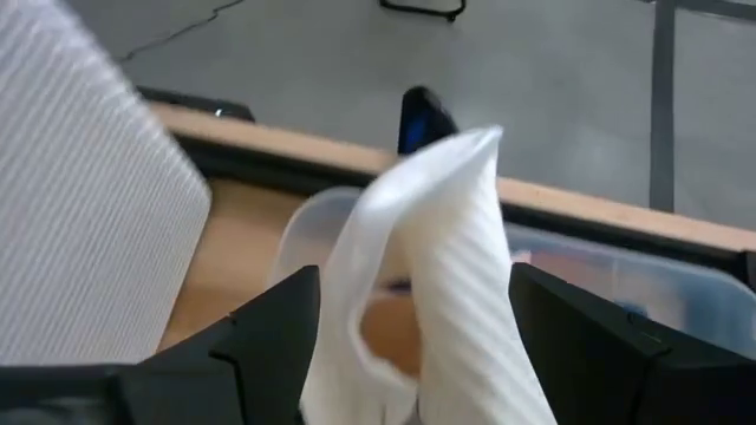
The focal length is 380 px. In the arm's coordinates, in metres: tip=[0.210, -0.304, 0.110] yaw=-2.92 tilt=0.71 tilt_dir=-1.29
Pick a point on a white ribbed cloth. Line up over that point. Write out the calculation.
White ribbed cloth: pixel (458, 319)
Going straight down, the gripper lands at: (413, 311)
Offset right in the picture: about 0.021 m
Offset up in the picture: about -0.006 m
Picture right, in the arm's axes = (cos(yaw), sin(yaw)) = (cos(-2.92), sin(-2.92)) = (-0.976, -0.220)
Picture up, in the arm's axes = (-sin(yaw), cos(yaw)) = (0.220, -0.976)
Move = offset right * picture right + offset up * picture up = 0.021 * (-0.976, -0.220) + (-0.006) * (0.220, -0.976) = (-0.022, 0.001) m
Target = tip + move = (0.210, -0.304) + (-0.022, 0.001) = (0.188, -0.303) m
Distance to move = sqrt((-0.022)^2 + 0.001^2) = 0.022 m
Lined up already (within 0.02 m)? 0.022 >= 0.02, so no
